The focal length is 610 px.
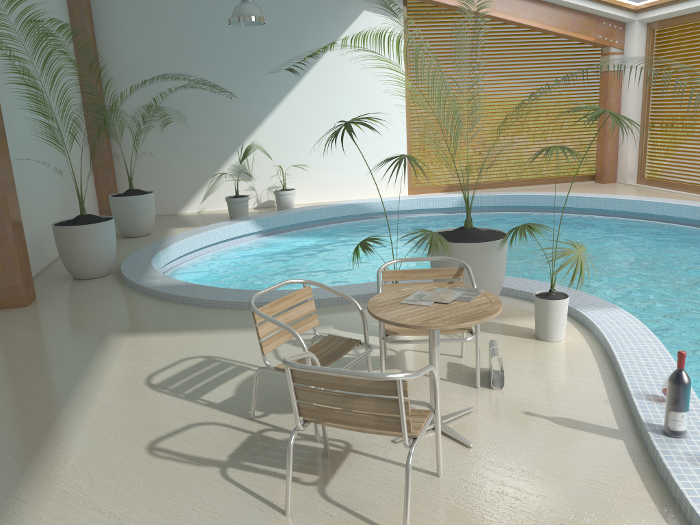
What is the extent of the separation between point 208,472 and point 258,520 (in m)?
0.50

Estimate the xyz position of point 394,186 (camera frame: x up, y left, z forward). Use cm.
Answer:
(148, -86, 1184)

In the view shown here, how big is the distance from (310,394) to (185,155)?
9204 mm

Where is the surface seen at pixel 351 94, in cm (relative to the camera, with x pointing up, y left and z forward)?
(312, -3, 1128)

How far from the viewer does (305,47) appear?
35.9 ft

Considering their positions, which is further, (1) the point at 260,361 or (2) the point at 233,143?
(2) the point at 233,143

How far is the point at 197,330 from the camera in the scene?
16.6 ft

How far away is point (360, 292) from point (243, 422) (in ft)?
7.52

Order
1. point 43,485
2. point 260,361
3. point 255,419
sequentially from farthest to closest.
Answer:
point 260,361, point 255,419, point 43,485

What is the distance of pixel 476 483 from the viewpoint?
284 cm

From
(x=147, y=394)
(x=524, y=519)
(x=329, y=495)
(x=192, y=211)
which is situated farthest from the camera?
(x=192, y=211)

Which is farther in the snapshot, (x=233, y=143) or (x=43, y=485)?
(x=233, y=143)

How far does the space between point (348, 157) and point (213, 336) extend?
7.21 m

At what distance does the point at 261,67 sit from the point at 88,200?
3789mm

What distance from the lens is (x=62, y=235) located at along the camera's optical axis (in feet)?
21.8

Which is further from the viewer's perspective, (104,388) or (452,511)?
(104,388)

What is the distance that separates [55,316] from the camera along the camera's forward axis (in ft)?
18.5

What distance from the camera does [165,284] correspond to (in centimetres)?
624

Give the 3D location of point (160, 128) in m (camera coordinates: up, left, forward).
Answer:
(2.39, 3.37, 10.81)

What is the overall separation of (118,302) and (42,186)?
2751 millimetres

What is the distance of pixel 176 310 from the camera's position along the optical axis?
18.5 feet

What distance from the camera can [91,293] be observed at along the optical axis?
6.32m

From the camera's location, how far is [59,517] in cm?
275
